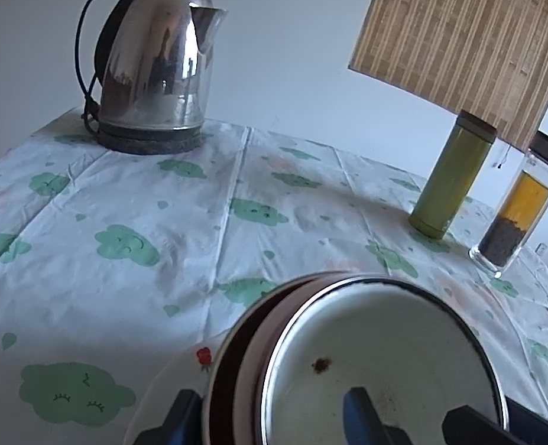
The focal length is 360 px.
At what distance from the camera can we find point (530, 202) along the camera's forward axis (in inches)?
15.95

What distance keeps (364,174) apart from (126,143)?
1.281 feet

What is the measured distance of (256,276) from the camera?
29.8cm

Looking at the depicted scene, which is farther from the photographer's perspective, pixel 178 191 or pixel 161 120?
pixel 161 120

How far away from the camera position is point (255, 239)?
1.133ft

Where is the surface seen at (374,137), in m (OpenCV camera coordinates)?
(0.505, -0.450, 1.783)

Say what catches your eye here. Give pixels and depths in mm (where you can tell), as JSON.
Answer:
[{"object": "green flask", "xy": [451, 174], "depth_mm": 448}, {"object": "glass tea bottle", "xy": [522, 204]}, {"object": "steel kettle", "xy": [152, 68], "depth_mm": 432}]

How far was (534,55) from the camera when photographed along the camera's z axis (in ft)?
4.84

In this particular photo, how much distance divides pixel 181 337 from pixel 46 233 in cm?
16.4

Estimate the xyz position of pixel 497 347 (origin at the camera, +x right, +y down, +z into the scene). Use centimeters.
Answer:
(23.3, 11.6, 30.6)

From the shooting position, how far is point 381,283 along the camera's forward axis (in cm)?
14.4

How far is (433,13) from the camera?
146.8cm

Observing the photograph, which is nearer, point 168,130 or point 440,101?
point 168,130

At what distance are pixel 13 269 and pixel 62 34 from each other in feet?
5.91

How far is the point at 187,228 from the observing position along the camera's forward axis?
33.0cm

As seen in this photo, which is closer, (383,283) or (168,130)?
(383,283)

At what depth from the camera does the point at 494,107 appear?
5.445 ft

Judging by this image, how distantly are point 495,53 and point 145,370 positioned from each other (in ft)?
6.84
